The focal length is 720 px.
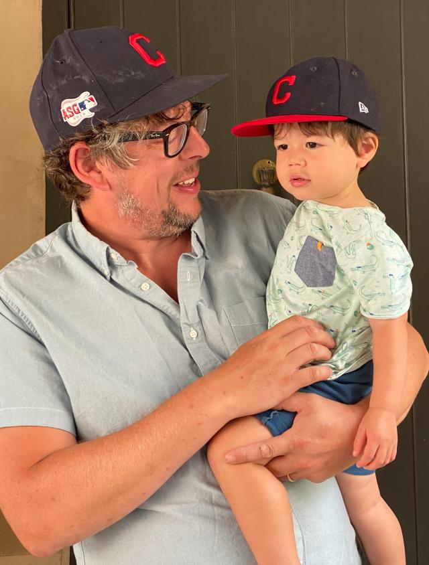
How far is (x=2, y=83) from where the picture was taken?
2.01 meters

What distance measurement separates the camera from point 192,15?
6.70 ft

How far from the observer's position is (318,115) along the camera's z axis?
3.92ft

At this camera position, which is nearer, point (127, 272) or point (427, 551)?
point (127, 272)

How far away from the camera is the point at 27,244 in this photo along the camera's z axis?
6.83ft

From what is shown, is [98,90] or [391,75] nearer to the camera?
[98,90]

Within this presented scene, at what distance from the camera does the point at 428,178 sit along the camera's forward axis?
1.99 metres

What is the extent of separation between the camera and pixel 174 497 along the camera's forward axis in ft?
4.14

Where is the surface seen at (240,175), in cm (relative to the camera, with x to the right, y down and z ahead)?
(8, -31, 206)

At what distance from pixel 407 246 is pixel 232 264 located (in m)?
0.73

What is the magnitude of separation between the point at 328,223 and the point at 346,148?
0.43 ft

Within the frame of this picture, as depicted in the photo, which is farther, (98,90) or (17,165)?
(17,165)

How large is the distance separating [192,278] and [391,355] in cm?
42

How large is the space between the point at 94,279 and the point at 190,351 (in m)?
0.23

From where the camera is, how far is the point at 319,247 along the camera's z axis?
1.25 m

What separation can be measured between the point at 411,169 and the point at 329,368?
3.16 feet

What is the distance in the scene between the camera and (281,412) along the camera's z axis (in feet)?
4.11

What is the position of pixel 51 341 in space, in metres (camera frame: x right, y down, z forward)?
(-0.29, 0.11, 1.29)

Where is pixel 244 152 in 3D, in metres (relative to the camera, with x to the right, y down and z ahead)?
(0.09, -0.37, 2.06)

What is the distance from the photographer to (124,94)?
54.7 inches

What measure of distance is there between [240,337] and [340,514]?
381 mm
